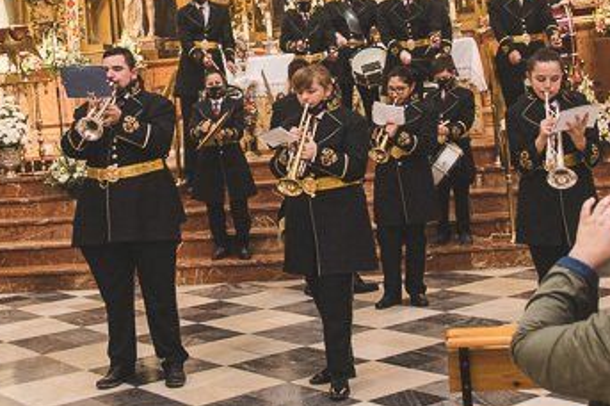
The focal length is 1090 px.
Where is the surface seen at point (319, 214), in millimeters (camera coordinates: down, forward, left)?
(59, 6071, -73)

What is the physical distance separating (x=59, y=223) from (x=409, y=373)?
538 centimetres

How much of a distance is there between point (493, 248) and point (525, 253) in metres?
0.26

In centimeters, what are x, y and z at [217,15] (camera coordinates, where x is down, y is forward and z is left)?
(-185, 1061, 86)

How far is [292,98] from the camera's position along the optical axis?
7.73m

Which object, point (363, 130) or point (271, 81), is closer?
point (363, 130)

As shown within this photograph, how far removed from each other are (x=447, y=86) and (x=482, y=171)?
1894 millimetres

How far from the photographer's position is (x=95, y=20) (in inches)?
644

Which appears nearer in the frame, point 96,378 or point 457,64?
point 96,378

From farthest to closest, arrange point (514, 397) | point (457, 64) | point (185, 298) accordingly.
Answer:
point (457, 64)
point (185, 298)
point (514, 397)

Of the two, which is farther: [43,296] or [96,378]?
[43,296]

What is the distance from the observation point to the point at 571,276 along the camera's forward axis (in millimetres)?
2748

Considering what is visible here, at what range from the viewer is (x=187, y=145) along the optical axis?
1021 centimetres

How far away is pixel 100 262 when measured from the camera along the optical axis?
20.9ft

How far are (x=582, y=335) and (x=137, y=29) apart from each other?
13096 mm

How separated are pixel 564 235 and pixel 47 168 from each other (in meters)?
7.14

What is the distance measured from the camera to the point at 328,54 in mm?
10390

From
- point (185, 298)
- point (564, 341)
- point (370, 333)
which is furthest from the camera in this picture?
point (185, 298)

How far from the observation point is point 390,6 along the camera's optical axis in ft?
34.8

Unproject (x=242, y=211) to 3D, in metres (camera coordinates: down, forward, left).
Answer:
(0.07, 9.65, 0.55)

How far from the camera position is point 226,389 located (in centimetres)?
612

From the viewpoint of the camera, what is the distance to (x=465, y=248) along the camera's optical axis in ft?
31.2

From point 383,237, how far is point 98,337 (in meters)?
2.18
